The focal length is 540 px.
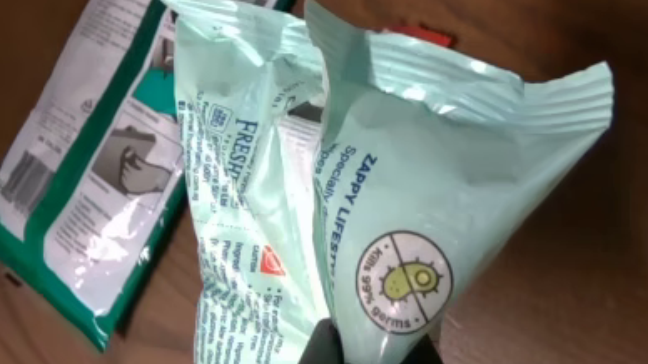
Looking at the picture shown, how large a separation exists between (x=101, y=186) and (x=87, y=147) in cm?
2.7

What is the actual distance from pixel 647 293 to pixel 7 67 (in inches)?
15.89

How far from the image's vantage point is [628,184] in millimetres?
217

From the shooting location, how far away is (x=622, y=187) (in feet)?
0.713

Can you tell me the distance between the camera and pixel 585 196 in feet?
0.731

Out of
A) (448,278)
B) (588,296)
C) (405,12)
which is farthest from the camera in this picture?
(405,12)

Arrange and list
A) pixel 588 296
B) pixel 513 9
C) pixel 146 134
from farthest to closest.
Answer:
pixel 146 134 → pixel 513 9 → pixel 588 296

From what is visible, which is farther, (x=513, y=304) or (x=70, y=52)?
(x=70, y=52)

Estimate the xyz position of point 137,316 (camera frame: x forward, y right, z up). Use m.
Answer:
(0.306, -0.101, -0.073)

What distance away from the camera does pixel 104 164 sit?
1.015 ft

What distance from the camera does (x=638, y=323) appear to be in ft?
0.684

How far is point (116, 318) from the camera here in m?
0.298

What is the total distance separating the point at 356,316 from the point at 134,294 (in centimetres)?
25.6

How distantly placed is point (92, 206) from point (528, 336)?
0.771ft

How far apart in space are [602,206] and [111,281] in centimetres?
24.7

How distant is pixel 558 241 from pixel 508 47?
0.091m

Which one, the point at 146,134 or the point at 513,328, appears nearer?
the point at 513,328

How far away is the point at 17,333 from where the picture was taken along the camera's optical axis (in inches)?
13.36

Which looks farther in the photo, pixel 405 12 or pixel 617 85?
pixel 405 12

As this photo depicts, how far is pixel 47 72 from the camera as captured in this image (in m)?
0.363

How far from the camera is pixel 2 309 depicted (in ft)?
1.139

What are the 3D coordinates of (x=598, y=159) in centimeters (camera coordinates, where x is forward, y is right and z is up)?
(22.3, 11.7, 1.0)

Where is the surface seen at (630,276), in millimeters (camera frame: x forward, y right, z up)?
(212, 124, -38)
